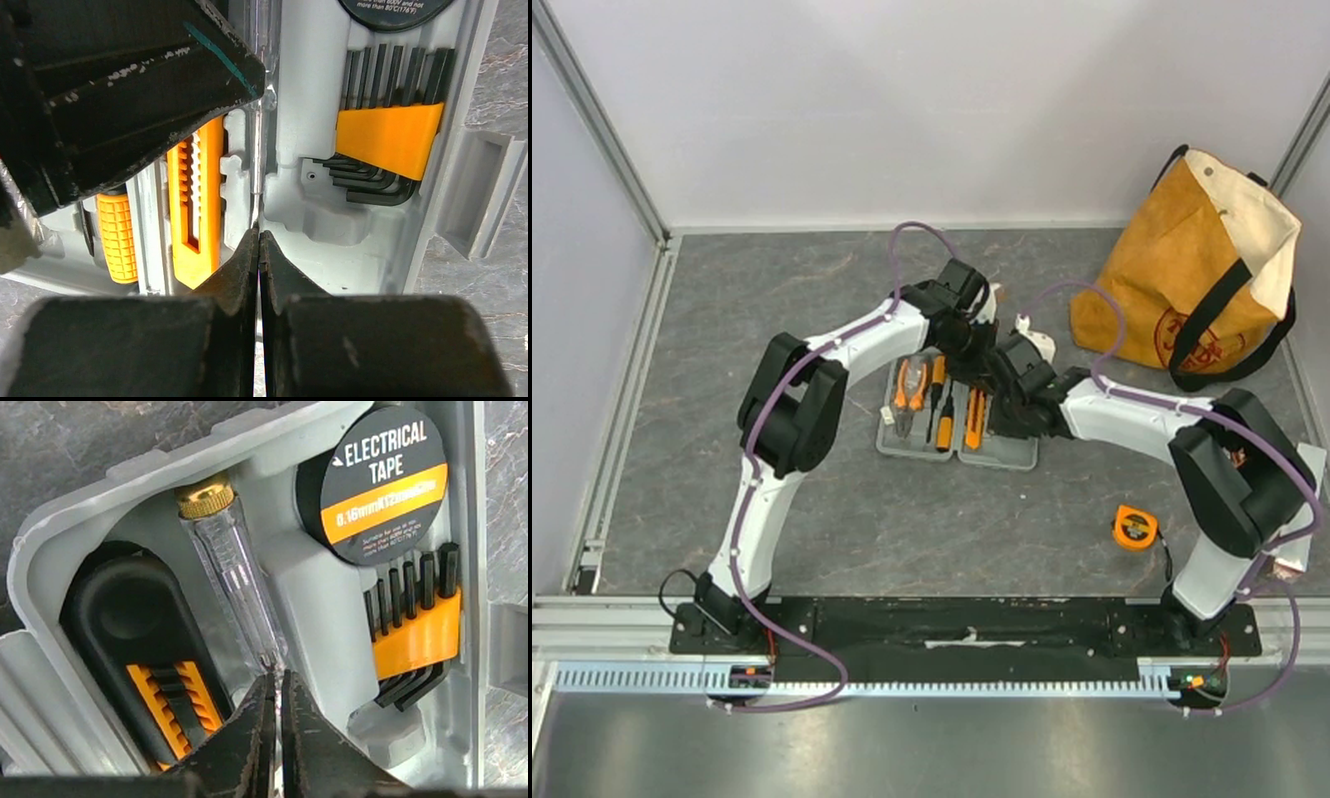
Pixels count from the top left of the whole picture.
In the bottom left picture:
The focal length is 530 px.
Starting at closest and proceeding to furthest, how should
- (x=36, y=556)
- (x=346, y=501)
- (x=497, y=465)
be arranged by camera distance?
(x=36, y=556)
(x=346, y=501)
(x=497, y=465)

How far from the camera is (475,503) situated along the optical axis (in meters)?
0.149

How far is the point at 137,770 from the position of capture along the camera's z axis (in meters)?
0.131

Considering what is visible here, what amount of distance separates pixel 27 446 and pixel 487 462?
0.143 metres

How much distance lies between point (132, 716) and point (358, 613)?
69 mm

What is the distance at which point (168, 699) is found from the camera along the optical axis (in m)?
0.129

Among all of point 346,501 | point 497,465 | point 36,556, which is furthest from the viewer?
point 497,465

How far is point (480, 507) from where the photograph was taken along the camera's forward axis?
15.0 centimetres

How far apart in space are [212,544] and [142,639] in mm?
26

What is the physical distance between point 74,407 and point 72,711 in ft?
0.214

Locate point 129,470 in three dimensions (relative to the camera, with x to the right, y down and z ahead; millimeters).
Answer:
(-26, -25, 105)

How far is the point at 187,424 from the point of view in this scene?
12.6 centimetres

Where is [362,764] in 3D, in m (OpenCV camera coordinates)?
(0.016, 0.026, 0.083)

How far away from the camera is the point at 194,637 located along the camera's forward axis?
0.125 m

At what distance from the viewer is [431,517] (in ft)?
0.491

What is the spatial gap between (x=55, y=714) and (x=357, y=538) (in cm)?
8.5

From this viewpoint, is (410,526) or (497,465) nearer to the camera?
(410,526)

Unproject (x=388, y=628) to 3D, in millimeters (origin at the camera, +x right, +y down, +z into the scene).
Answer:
(39, 9, 164)

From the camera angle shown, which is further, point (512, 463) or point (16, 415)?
point (512, 463)

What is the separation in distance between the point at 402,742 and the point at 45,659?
0.423 feet

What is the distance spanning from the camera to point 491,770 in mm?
275

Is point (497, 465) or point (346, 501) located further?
point (497, 465)

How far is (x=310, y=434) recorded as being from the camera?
0.118 m
